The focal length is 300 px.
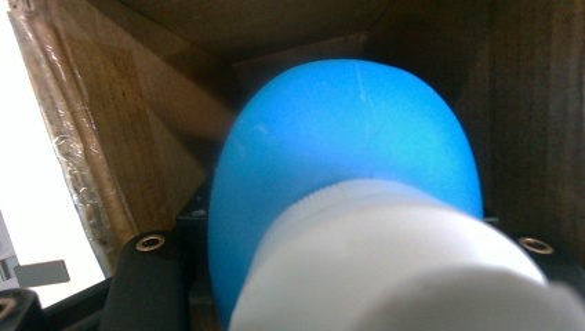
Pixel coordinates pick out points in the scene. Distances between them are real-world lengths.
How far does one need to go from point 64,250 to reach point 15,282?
2.37 inches

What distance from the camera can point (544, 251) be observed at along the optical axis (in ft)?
0.25

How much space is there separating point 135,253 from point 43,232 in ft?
0.81

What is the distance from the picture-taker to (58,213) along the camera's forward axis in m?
0.25

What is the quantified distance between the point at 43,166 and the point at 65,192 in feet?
0.09

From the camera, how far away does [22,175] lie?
0.797ft

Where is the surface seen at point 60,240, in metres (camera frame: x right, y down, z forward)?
(-0.199, 0.064, 0.254)

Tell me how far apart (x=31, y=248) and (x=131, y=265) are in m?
0.27

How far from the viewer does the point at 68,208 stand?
0.811 ft

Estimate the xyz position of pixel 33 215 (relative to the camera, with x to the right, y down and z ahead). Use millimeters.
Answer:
(-218, 42, 250)

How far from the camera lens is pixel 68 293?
265 mm

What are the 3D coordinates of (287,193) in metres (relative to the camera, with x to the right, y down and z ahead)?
(-0.001, 0.007, 0.077)

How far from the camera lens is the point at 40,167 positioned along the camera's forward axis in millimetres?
240

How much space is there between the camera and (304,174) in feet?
0.25

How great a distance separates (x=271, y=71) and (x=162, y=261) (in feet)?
0.56

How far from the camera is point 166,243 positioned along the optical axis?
82mm

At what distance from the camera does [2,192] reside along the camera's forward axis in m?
0.25
